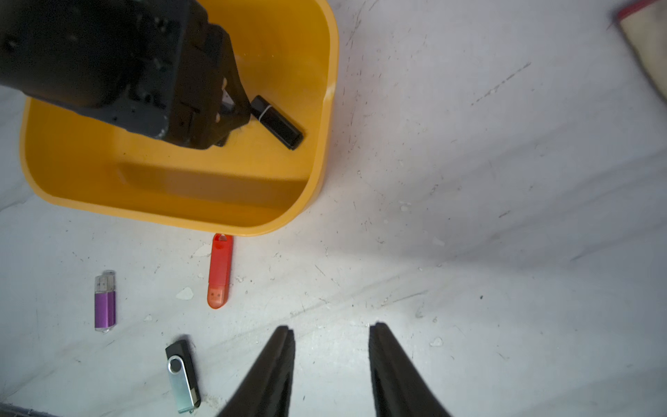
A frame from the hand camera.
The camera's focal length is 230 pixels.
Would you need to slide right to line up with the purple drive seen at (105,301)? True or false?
False
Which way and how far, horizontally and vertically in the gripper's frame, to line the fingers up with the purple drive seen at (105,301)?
22.3 centimeters to the left, 9.5 centimeters down
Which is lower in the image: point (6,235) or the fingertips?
The fingertips
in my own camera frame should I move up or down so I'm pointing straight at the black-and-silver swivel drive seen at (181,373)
Down
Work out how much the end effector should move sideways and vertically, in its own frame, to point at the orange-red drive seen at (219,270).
10.2 centimeters to the left, 5.7 centimeters down
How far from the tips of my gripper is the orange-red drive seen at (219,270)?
Around 15.5 centimeters
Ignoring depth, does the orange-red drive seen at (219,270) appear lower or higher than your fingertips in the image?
Higher
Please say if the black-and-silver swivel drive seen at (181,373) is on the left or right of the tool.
Left
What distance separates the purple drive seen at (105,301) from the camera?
Around 23.1 centimeters
